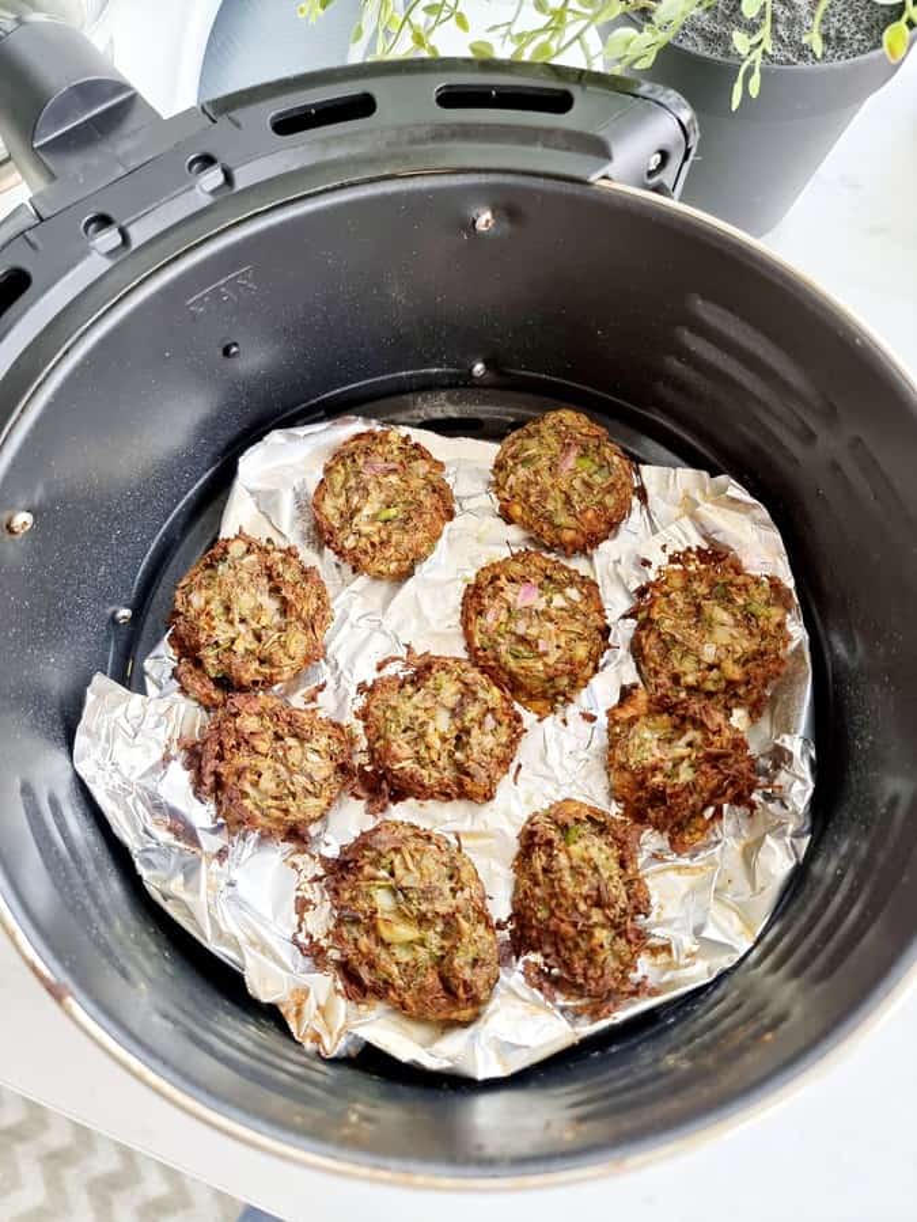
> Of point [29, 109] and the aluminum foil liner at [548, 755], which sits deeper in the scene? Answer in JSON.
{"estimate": "aluminum foil liner at [548, 755]"}
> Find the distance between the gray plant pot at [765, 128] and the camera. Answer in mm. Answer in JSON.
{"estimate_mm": 409}
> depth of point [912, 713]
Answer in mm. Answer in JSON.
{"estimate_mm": 367}
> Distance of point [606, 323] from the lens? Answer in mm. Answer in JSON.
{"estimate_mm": 411}
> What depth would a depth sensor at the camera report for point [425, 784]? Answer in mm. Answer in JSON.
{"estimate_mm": 403}
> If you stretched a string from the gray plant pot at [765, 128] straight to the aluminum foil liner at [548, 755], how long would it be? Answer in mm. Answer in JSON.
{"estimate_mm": 185}
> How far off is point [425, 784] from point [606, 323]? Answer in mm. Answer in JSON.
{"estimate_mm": 137}
